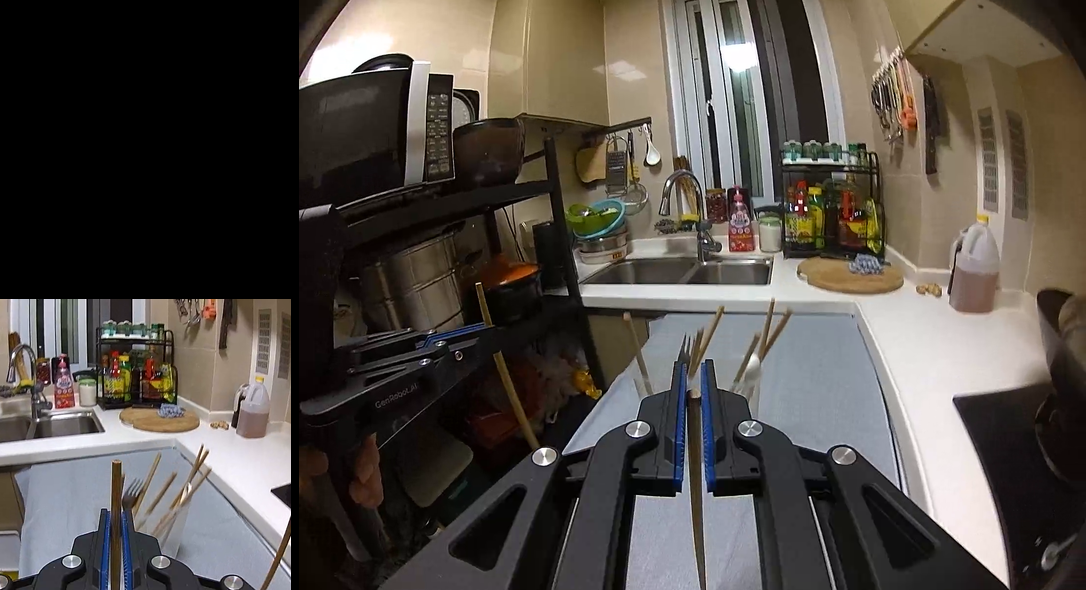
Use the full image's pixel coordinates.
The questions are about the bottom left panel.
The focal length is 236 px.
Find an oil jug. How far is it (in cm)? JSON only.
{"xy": [252, 410], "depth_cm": 79.5}
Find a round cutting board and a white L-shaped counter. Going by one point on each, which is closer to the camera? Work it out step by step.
Round cutting board: pixel (158, 420), depth ≈ 95.2 cm
White L-shaped counter: pixel (231, 452), depth ≈ 72.4 cm
Comparison: 72.4 < 95.2
Answer: white L-shaped counter
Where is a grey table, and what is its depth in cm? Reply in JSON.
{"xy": [70, 498], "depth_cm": 59.6}
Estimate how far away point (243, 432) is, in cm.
85.5
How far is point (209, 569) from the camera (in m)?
0.386
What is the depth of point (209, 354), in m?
0.885
